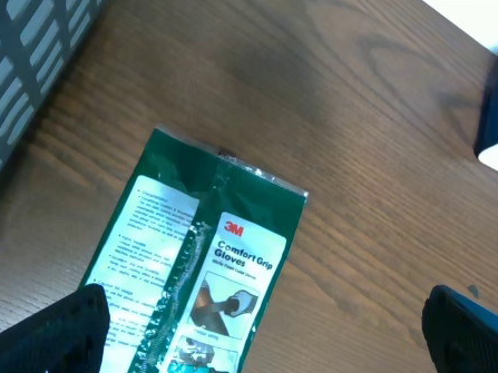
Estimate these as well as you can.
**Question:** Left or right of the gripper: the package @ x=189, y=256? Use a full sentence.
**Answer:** Horizontally, the package @ x=189, y=256 is offset from the gripper to the left.

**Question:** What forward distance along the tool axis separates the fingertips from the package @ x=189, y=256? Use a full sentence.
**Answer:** Depth-wise, along the approach, the package @ x=189, y=256 lies in front of the fingers by 0.143 metres.

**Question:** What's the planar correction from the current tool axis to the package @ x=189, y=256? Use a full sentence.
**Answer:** To line the gripper up with the package @ x=189, y=256 in its own frame, it should move 0.054 metres to the left and 0.097 metres down.

